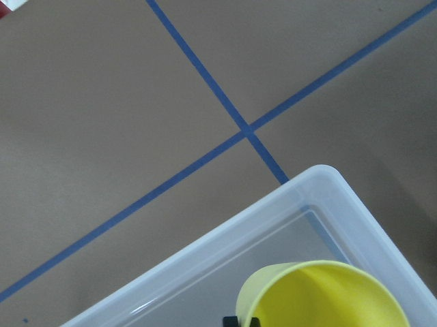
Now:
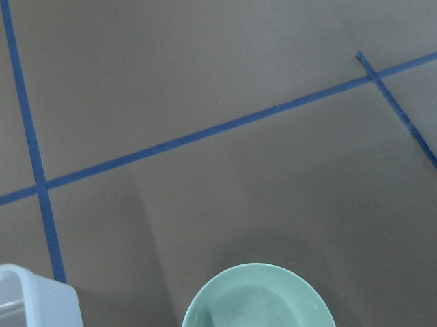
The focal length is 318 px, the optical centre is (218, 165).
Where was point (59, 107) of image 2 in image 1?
[227, 61]
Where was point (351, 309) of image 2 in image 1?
out of view
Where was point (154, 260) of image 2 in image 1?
[374, 165]
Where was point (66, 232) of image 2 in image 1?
[282, 161]
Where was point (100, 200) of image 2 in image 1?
[300, 128]
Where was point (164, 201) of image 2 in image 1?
[361, 112]
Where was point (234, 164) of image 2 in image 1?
[417, 61]
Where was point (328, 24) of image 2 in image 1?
out of view
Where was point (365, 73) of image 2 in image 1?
out of view
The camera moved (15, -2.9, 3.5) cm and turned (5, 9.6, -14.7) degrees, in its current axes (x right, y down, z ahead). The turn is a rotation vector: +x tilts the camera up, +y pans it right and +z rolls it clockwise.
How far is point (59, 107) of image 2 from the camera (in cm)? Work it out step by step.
Same point in image 1: (227, 61)
Lens distortion: small
With the camera's turn undone = (227, 61) rotated by (-5, -9.6, 14.7) degrees = (197, 89)
Shift in x = 197 − 59 = 138 px
Pixels from centre = 197 − 218 = -21 px
Depth = (focal length × move right − pixels from centre × move ahead) ÷ shift = (318 × 15 − (-21) × 3.5) ÷ 138 = (4770 − (-73.5)) ÷ 138 = 4843.5 ÷ 138 = 35.1 cm
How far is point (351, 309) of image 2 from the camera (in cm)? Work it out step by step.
Same point in image 1: out of view, so can't triangulate
Estimated depth ≈ 28.5 cm
